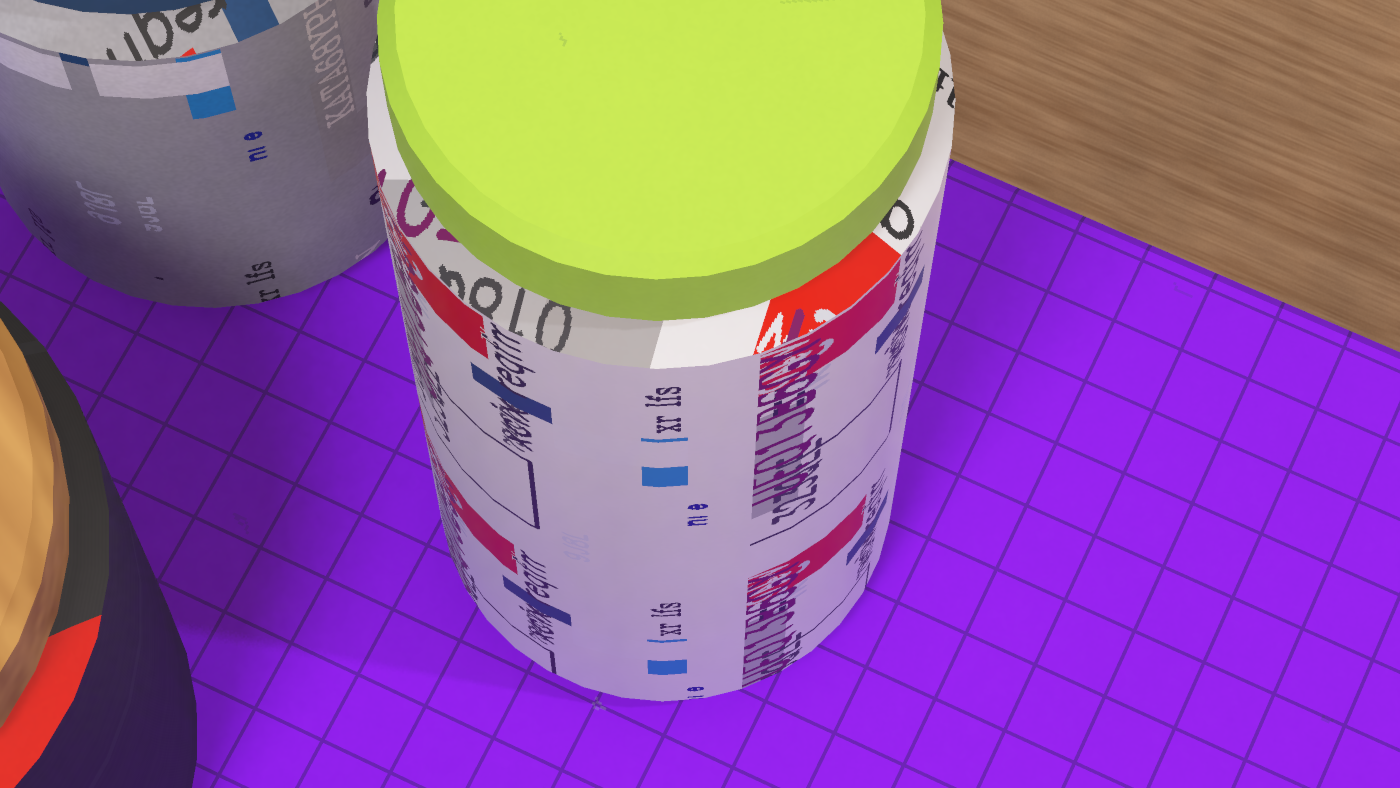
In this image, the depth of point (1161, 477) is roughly 51 centimeters.
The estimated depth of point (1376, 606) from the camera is 50 centimeters.
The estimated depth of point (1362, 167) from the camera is 129 centimeters.
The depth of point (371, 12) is 45 centimeters.
